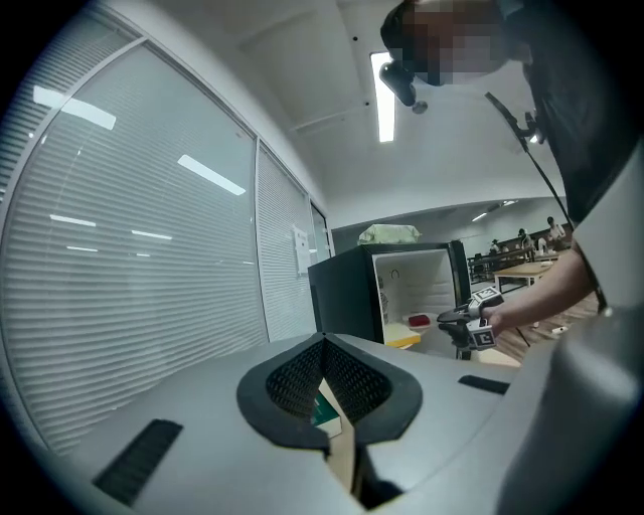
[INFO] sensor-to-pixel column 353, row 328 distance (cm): 32.9
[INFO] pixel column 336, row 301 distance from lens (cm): 39.5
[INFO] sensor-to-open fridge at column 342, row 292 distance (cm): 36.5
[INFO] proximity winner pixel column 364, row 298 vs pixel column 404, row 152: pixel column 364, row 298
